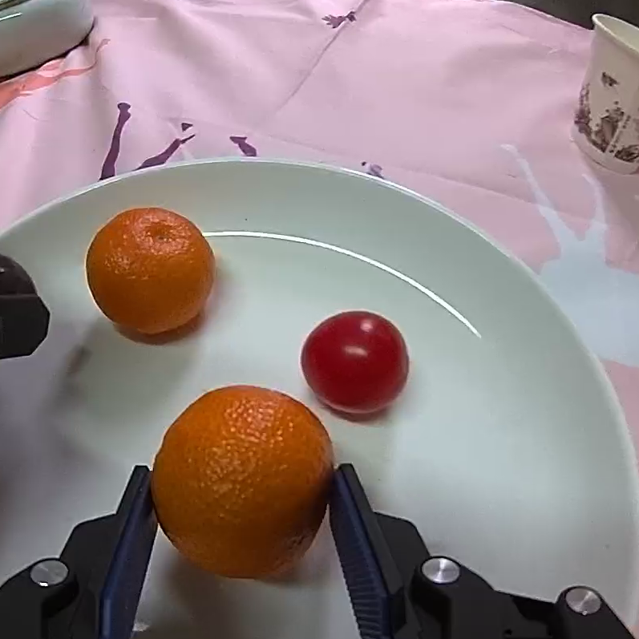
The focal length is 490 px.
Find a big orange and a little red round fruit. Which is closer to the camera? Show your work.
Big orange: pixel (242, 468), depth ≈ 10.0 cm
Little red round fruit: pixel (353, 356), depth ≈ 13.6 cm
Depths: 10.0 < 13.6
Answer: big orange
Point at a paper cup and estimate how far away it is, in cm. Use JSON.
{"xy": [638, 110], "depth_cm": 18.2}
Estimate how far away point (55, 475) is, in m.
0.151
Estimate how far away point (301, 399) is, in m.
0.158
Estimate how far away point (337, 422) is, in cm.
15.2
